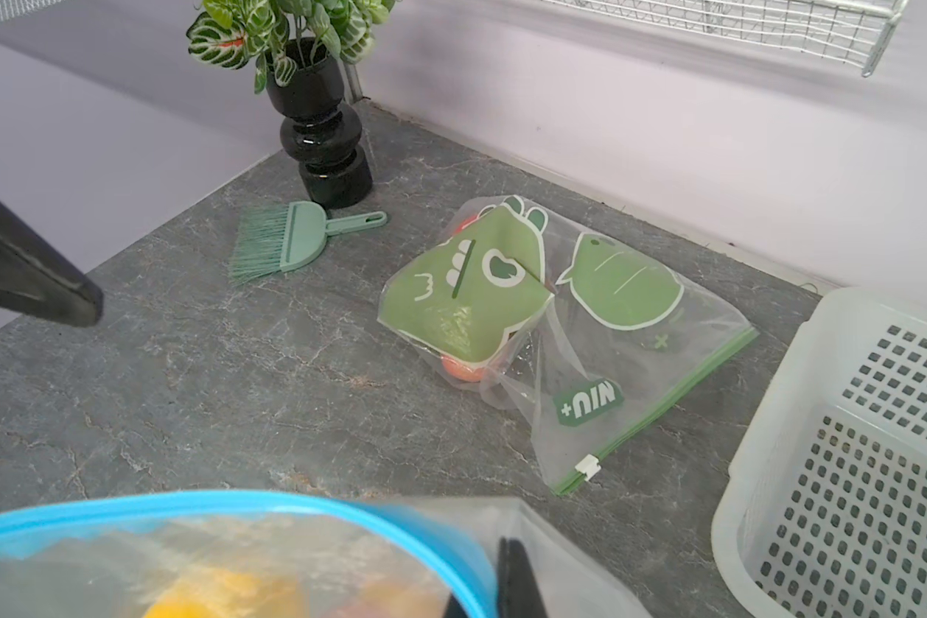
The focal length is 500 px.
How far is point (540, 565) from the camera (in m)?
0.15
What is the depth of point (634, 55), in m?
0.55
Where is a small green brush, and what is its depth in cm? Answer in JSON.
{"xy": [281, 238], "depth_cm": 64.5}
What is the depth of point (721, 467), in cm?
42.3
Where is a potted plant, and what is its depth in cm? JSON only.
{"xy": [298, 16], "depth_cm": 51.2}
